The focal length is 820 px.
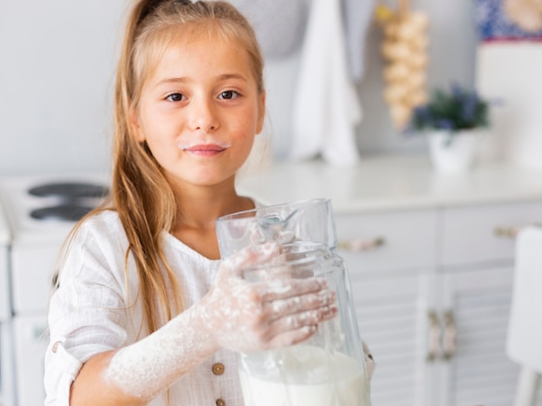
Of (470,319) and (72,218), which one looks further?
(470,319)

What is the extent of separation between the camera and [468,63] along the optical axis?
2.44 metres

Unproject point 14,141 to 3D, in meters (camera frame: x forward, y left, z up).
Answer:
(1.98, 0.62, 0.15)

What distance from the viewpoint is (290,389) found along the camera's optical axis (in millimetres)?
665

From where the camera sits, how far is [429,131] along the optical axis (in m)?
2.16

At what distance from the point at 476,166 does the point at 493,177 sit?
15 centimetres

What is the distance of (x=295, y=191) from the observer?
6.01 ft

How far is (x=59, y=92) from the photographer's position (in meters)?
2.00

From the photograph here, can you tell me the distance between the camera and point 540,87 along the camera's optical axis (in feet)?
7.09

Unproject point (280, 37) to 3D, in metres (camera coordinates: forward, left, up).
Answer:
(2.14, -0.02, 0.43)

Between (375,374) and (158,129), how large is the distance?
1160mm

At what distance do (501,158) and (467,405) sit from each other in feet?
2.32

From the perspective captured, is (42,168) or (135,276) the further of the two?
(42,168)

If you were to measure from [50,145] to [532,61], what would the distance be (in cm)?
128

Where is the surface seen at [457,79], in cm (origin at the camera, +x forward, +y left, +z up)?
(244, -56, 37)

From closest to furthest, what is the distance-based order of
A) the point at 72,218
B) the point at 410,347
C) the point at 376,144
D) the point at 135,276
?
the point at 135,276 → the point at 72,218 → the point at 410,347 → the point at 376,144

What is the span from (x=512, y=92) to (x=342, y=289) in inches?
67.3

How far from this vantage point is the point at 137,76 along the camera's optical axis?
3.14ft

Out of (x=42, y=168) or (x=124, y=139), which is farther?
(x=42, y=168)

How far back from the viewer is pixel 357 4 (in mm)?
2138

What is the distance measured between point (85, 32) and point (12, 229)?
0.64m

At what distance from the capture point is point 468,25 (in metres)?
2.41

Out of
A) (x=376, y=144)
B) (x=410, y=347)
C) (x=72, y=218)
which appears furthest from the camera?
(x=376, y=144)
